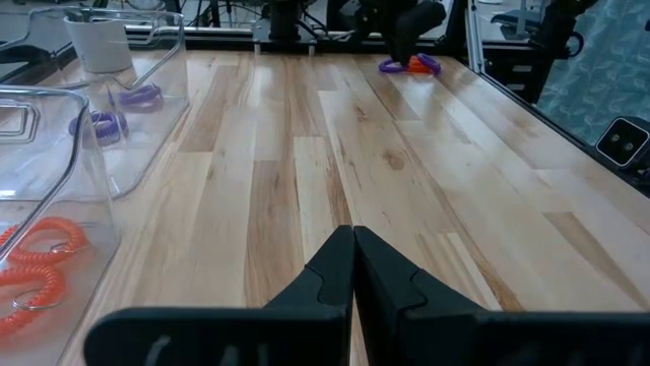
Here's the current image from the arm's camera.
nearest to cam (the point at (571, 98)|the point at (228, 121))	the point at (228, 121)
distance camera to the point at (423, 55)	0.64 metres
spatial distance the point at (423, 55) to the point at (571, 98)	1.87 metres
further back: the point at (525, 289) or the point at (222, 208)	the point at (222, 208)
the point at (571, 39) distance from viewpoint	0.74 metres
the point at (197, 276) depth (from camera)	0.23 metres
